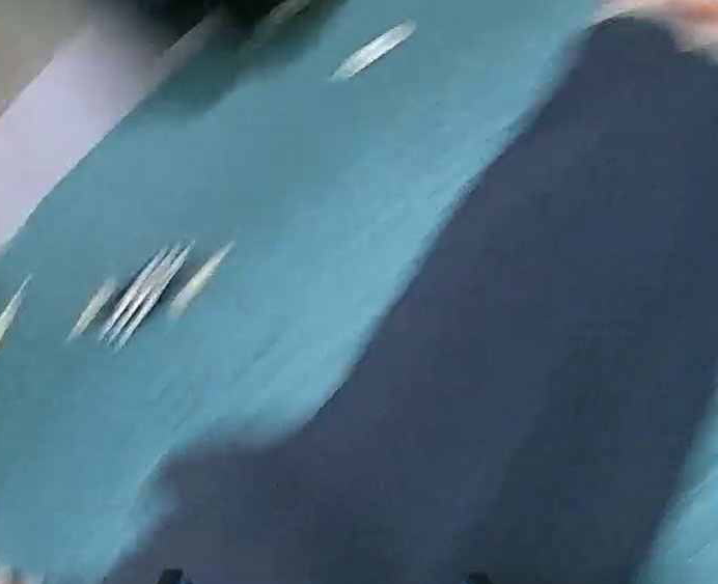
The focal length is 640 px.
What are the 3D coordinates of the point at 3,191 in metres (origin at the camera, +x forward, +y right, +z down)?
(0.810, -0.495, -0.166)

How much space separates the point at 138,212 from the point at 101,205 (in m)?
0.111

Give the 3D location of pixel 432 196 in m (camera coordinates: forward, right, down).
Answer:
(0.320, 0.036, -0.049)

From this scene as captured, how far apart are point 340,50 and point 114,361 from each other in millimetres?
299

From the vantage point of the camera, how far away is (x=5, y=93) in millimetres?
746

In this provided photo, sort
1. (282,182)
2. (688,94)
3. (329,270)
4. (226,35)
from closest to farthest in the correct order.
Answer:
(688,94) → (329,270) → (282,182) → (226,35)

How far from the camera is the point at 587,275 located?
219 millimetres

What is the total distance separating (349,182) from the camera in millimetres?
372

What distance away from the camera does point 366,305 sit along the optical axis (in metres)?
0.299

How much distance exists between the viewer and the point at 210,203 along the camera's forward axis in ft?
1.525

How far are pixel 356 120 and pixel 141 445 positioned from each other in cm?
24.2

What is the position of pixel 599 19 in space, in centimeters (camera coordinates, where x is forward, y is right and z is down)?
(33.0, 13.7, -16.3)

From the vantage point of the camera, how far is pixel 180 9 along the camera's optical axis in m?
0.522

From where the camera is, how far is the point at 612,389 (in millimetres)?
189

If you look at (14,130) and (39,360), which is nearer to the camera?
(39,360)

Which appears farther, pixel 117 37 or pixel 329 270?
pixel 117 37

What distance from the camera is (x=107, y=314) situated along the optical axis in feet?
1.516

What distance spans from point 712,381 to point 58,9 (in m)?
0.838

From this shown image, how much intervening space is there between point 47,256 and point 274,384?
0.472m

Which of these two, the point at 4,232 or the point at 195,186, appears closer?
the point at 195,186

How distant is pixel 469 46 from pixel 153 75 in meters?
0.558

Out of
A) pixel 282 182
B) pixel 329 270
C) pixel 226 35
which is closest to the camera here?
pixel 329 270

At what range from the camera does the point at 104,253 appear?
0.542 meters
